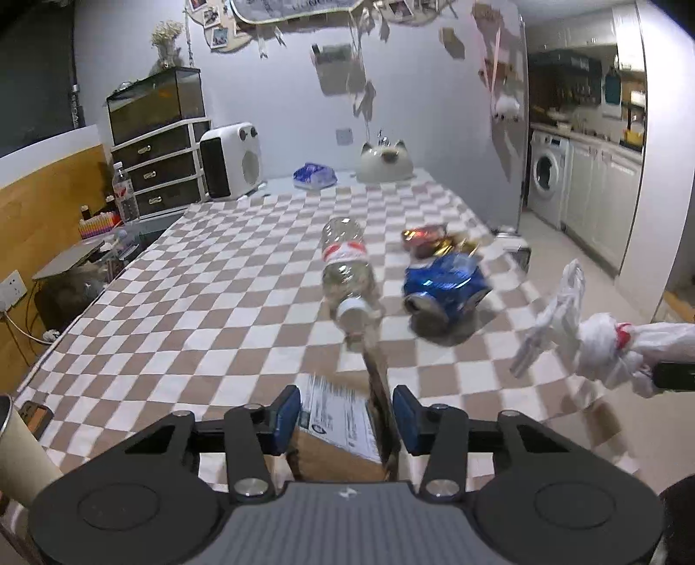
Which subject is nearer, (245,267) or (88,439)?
(88,439)

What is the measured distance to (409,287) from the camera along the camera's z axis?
13.52 inches

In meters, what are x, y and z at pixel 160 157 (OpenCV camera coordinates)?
(-0.611, -0.525, 0.839)

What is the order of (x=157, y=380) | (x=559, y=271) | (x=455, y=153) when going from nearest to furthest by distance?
(x=157, y=380)
(x=455, y=153)
(x=559, y=271)

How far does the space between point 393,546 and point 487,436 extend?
59mm

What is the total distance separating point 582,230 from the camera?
6.689 feet

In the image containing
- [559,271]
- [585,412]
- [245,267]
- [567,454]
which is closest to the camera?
[567,454]

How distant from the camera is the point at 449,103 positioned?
0.916 m

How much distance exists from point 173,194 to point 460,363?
40.55 inches

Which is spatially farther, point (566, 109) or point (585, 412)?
point (566, 109)

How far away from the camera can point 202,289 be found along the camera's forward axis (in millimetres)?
476

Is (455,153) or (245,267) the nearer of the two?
(245,267)

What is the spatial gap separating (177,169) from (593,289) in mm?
2344

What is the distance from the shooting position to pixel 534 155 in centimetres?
251.1

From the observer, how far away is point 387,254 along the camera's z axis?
1.678ft

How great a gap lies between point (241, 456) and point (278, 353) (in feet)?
0.909

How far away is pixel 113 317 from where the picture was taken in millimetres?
436

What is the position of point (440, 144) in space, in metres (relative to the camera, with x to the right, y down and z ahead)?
(0.334, -0.622, 1.015)

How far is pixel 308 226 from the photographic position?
0.648 m

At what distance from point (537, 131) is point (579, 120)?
56.6 centimetres

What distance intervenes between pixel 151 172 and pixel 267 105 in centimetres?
46.9

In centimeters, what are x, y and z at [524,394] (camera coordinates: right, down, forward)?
(16.6, 7.2, 26.6)

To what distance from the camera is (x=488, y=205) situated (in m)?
1.131
